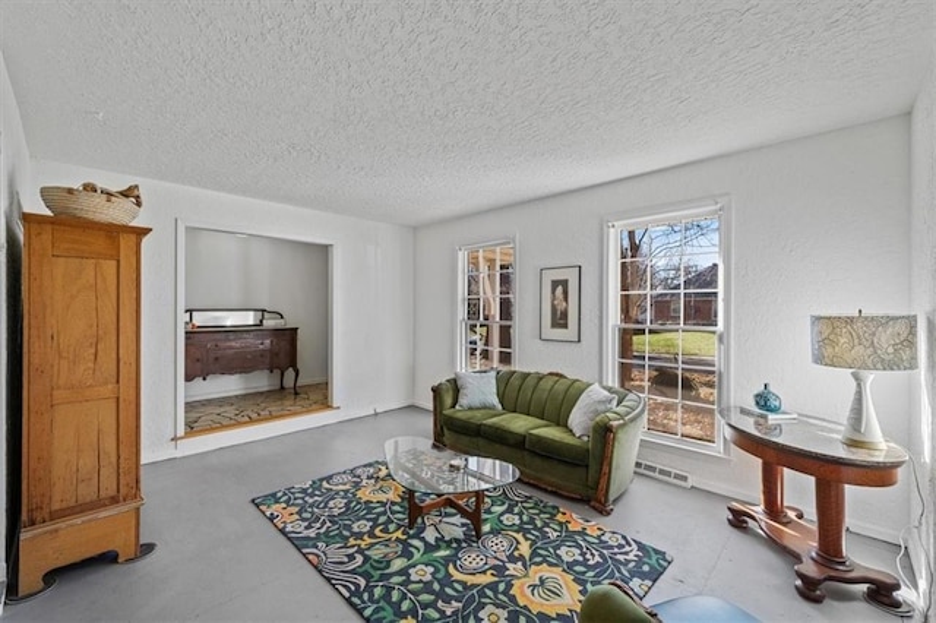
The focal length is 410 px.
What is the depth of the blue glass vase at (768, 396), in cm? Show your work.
Opposite edges: (768, 382), (768, 413)
Actual size ≈ 20.0 cm
Size in the image = 413 − 382 = 31 px
Distance = focal length × actual size / size in the image = 410 × 20.0 / 31 = 264.5 cm
